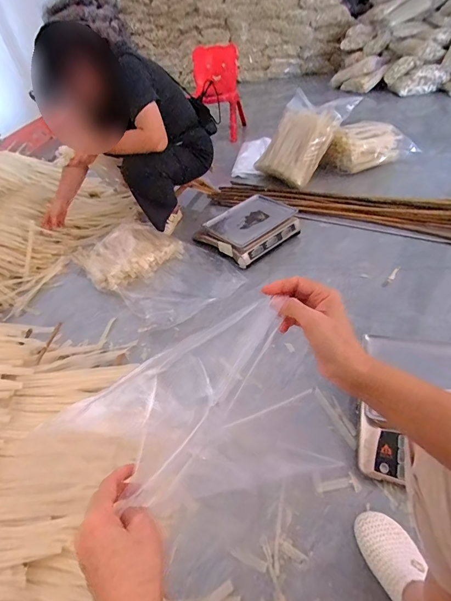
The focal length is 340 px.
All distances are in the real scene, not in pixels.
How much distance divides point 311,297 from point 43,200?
163.9 cm

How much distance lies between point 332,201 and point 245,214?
16.27 inches

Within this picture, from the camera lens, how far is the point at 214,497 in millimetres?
760

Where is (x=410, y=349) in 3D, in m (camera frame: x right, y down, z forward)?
(0.462, 0.121, 0.852)

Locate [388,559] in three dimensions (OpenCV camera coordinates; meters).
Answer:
(0.284, 0.453, 0.595)

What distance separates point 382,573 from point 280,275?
89.3cm

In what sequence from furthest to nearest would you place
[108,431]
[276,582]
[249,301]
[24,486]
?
[249,301] → [108,431] → [24,486] → [276,582]

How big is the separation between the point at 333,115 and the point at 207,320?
1198mm

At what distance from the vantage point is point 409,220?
53.01 inches

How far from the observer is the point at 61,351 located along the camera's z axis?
1.016 m

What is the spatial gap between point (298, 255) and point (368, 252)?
0.258 m

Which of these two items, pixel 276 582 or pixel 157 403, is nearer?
pixel 276 582

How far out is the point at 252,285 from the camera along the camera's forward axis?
1.234 m

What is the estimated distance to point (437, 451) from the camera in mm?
331

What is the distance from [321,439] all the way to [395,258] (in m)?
0.757

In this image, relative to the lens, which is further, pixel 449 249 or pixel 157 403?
pixel 449 249

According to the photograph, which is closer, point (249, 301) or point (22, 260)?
point (249, 301)

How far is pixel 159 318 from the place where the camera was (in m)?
1.152

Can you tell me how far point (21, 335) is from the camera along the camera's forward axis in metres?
0.975

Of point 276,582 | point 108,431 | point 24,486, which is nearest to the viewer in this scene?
point 276,582

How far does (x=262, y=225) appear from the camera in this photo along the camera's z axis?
1.360 metres

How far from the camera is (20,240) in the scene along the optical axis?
140.2 cm

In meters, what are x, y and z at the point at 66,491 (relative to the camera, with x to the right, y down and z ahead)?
(-0.344, 0.413, 0.738)
